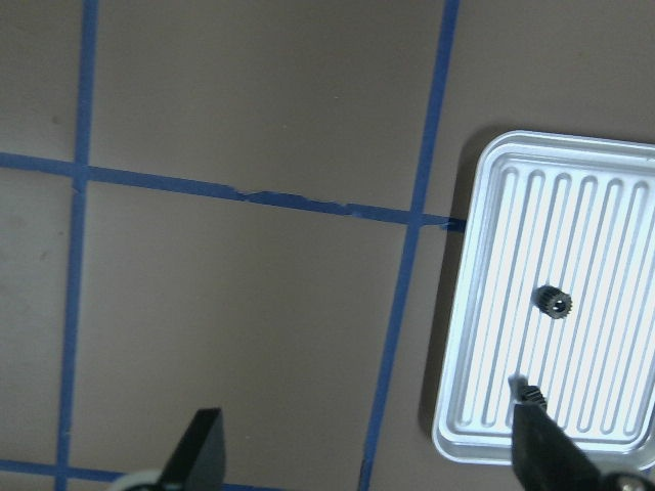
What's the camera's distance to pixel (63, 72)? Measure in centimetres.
The depth is 31.9 centimetres.

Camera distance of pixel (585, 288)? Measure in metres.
Around 0.366 metres.

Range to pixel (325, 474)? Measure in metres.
I'd estimate 0.389 metres.

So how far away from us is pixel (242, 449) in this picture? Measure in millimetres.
About 382 millimetres.

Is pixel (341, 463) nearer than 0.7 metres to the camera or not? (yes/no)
Yes

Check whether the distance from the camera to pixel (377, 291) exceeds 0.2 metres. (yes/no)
Yes

